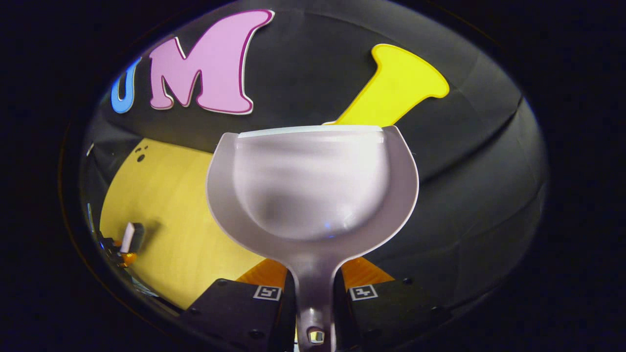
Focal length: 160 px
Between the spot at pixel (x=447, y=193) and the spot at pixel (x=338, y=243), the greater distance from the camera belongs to the spot at pixel (x=447, y=193).
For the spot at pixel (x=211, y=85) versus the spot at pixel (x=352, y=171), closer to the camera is the spot at pixel (x=352, y=171).
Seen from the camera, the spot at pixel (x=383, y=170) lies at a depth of seventeen centimetres.
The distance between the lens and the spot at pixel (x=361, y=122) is twenty-seven centimetres.
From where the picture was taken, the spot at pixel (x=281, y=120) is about thirty centimetres away.
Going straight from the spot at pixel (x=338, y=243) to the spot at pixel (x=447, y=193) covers forty-two centimetres.
